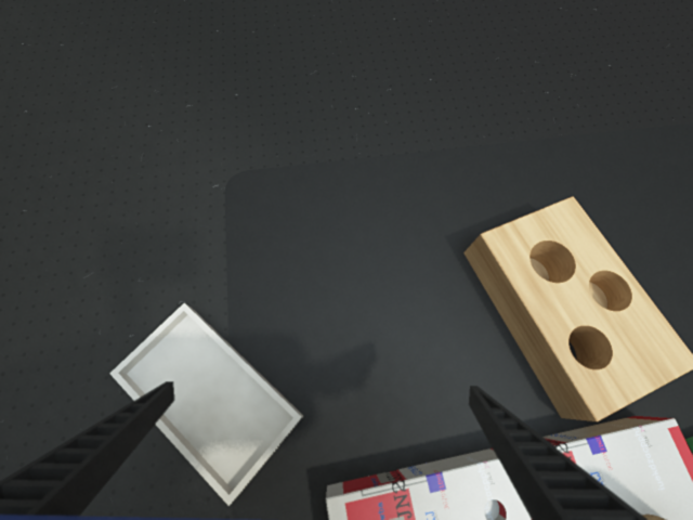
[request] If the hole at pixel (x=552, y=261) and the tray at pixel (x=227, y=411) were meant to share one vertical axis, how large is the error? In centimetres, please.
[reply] 19.8
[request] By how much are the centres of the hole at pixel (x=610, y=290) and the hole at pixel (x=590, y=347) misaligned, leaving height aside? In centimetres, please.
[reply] 3.5
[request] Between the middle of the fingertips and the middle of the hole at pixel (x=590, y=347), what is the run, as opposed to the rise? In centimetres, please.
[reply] 13.4
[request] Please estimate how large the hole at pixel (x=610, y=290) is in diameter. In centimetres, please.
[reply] 2.3
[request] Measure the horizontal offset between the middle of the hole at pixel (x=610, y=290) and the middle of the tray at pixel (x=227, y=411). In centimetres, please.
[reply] 21.9
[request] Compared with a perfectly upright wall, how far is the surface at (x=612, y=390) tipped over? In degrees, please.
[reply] 90
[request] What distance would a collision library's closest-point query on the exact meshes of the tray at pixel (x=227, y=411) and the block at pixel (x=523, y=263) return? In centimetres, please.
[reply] 12.7
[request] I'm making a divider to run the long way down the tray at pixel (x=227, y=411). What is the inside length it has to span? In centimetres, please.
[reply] 8.4
